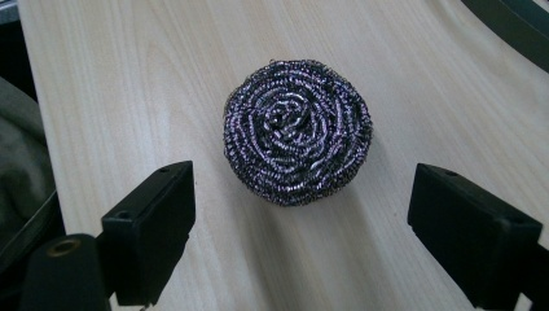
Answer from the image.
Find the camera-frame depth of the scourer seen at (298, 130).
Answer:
The scourer seen at (298, 130) sits about 102 millimeters away.
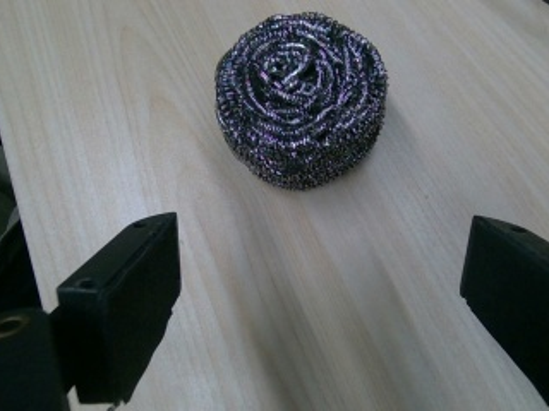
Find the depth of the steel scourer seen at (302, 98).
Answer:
The steel scourer seen at (302, 98) sits about 114 millimeters away.
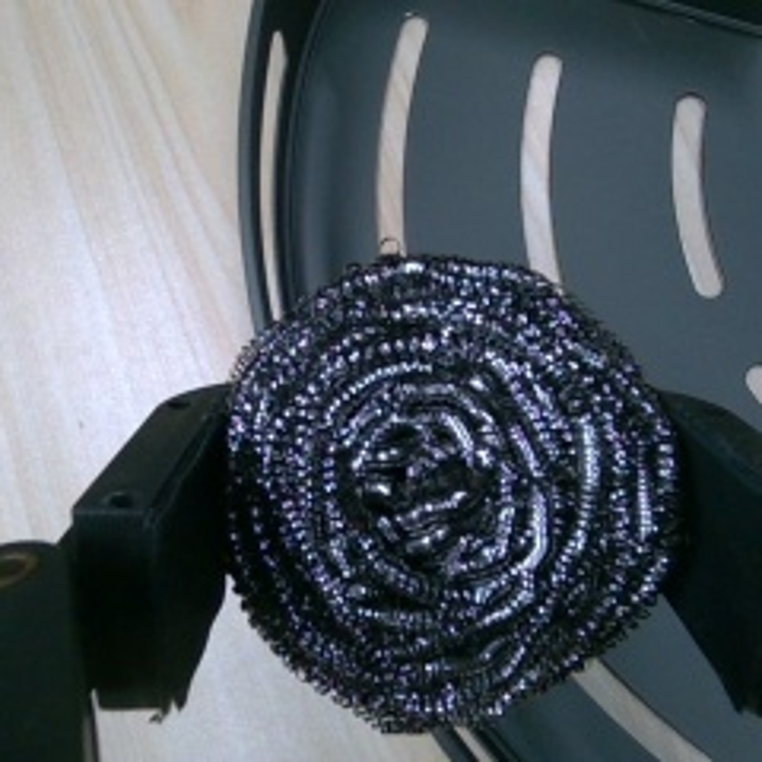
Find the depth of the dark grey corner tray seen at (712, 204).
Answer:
The dark grey corner tray seen at (712, 204) sits about 183 millimeters away.
